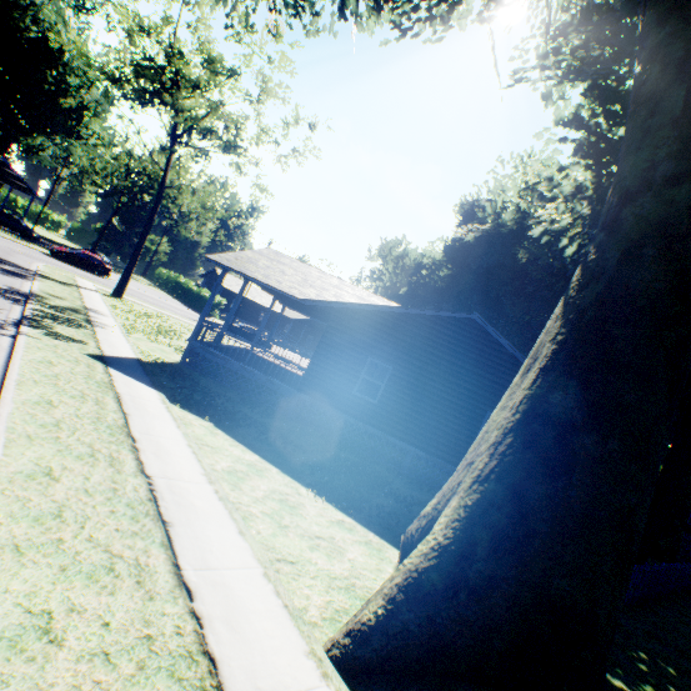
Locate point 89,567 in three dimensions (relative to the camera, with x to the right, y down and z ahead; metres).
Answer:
(-2.73, 2.37, 4.36)

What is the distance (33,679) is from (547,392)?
638cm

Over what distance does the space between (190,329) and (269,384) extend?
50.9 feet

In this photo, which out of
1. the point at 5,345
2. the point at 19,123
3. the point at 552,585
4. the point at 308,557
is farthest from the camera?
the point at 19,123

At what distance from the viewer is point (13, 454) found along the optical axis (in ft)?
18.6

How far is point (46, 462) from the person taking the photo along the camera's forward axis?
19.1 feet

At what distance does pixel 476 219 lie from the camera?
1299 inches

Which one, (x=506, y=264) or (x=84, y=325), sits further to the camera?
(x=506, y=264)

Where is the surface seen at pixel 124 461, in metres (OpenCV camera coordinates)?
(-3.71, 1.95, 6.82)

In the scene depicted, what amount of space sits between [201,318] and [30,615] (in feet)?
45.8

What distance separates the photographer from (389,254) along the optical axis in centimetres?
3176

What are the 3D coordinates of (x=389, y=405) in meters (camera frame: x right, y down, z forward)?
(1.73, 2.34, 15.72)

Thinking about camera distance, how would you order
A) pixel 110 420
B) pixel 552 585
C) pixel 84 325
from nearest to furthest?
pixel 552 585 → pixel 110 420 → pixel 84 325

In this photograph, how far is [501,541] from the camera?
546 cm

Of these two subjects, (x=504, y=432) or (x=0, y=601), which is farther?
(x=504, y=432)

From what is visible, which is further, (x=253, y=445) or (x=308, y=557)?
(x=253, y=445)

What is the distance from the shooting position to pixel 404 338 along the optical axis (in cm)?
1582

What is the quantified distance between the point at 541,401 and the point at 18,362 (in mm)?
10537

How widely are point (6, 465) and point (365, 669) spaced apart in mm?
5243

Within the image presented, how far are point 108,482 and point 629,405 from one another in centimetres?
766

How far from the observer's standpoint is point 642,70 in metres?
7.02

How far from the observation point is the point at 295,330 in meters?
68.0

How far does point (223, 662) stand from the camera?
3.98m
